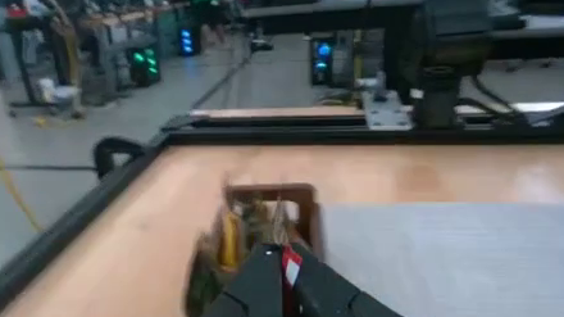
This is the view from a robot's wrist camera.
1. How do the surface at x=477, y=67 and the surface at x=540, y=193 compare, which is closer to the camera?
surface at x=540, y=193
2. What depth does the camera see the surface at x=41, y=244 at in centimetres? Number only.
33.7
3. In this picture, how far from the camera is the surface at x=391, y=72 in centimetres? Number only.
66.4
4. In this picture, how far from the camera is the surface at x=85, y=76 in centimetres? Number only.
413.8
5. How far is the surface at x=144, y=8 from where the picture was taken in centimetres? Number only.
476.3
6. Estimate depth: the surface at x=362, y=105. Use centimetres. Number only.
67.5
